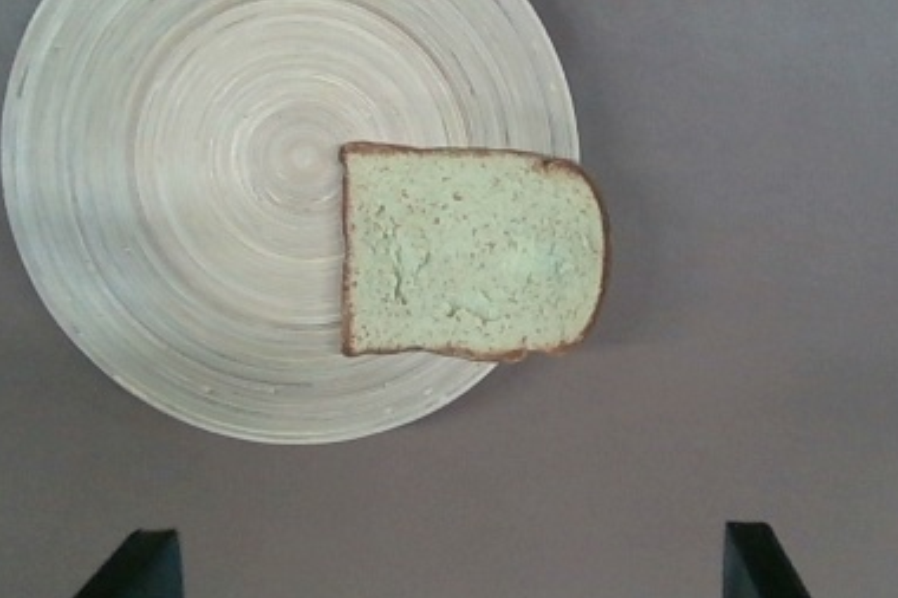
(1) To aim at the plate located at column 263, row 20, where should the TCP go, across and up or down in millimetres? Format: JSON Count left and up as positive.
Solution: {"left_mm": 126, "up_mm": 128}
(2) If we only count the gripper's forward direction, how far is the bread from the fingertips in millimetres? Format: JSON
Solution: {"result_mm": 314}
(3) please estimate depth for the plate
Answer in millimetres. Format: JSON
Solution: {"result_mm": 492}
